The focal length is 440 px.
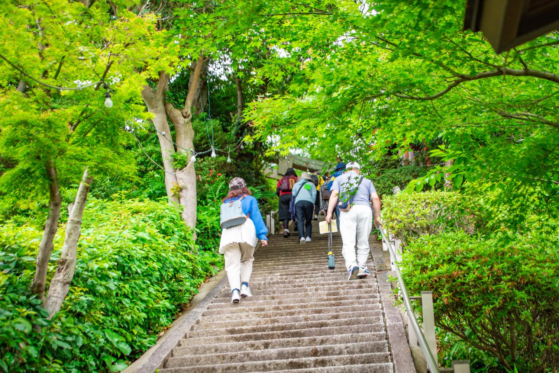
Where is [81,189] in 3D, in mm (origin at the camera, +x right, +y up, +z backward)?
(-2190, -37, -5012)

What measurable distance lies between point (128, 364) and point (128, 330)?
46cm

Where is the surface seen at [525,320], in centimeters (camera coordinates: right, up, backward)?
(259, -141, -455)

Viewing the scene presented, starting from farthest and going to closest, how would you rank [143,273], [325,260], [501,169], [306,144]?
[325,260] > [143,273] > [306,144] > [501,169]

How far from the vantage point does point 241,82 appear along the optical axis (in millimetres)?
14087

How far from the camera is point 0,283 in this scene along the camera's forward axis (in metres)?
4.01

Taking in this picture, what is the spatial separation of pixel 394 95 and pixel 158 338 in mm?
4489

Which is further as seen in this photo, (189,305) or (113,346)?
(189,305)

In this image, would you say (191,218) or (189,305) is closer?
(189,305)

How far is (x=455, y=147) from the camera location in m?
4.09

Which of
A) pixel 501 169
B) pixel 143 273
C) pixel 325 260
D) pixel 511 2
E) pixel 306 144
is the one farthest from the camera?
pixel 325 260

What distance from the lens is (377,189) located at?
12374 millimetres

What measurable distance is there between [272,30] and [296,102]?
1513 millimetres

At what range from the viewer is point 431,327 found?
139 inches

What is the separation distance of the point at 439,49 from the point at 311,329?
3684mm

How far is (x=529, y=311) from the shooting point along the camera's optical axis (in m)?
4.54

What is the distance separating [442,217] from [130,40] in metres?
4.55

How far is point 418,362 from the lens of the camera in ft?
14.4

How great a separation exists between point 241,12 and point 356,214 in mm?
4109

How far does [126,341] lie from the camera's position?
5.60 meters

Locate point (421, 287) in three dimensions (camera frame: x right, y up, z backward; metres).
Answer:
(1.46, -1.03, -4.49)

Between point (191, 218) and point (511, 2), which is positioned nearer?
point (511, 2)

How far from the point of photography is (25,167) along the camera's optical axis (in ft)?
14.3
